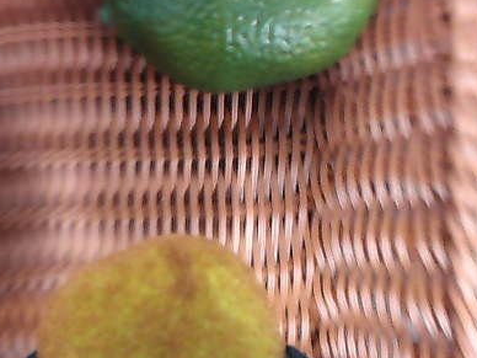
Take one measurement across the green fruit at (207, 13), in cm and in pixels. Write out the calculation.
True size ≈ 8.3 cm
Edge pixels: (102, 13), (371, 13)
Size in the image = 371 - 102 = 269 px
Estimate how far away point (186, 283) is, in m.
0.117
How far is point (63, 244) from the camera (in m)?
0.204
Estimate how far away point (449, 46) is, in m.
0.160
